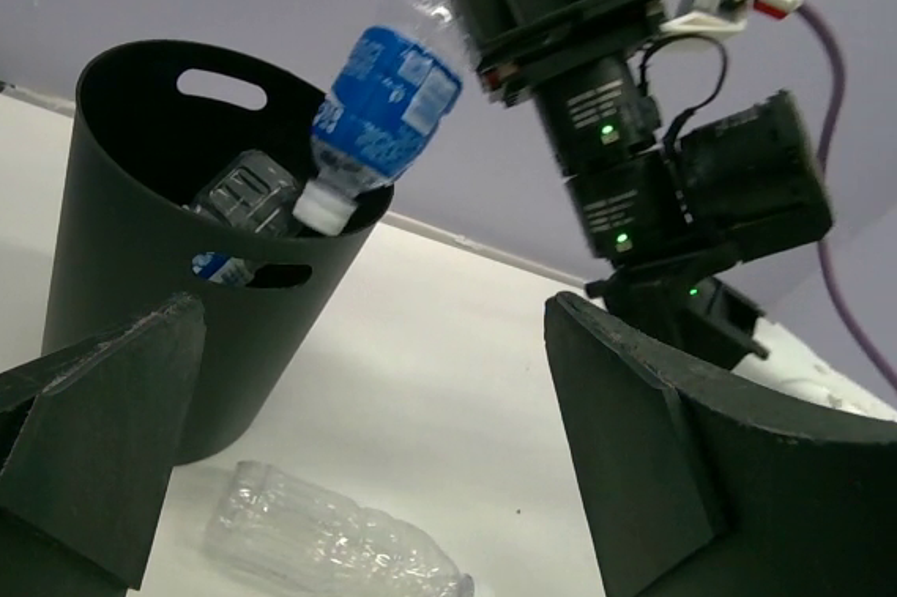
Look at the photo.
Q: am i left of the bottle near (287,534)
True or false?
A: False
Q: how far forward must the claw go to be level with the bottle near (287,534)
I need it in cm. Reply in plain English.
A: Roughly 3.1 cm.
